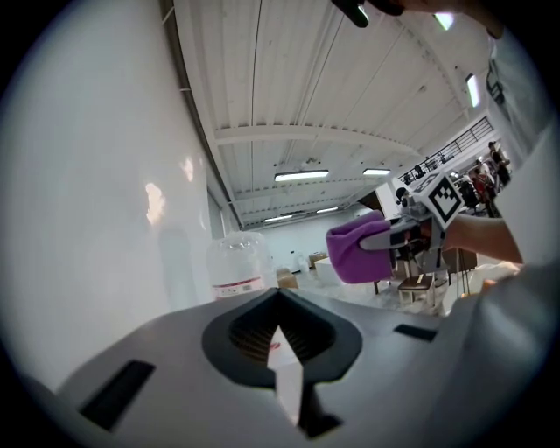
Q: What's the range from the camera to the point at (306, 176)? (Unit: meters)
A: roughly 2.62 m
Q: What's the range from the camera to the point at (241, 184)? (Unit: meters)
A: roughly 2.88 m
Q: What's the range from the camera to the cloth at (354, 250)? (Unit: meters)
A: roughly 0.22 m
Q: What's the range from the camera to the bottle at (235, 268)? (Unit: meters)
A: roughly 0.42 m
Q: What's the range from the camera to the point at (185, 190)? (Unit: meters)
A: roughly 0.88 m
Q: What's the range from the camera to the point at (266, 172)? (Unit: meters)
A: roughly 2.71 m
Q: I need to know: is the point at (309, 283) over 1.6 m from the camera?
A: yes
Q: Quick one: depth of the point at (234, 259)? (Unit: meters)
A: roughly 0.43 m
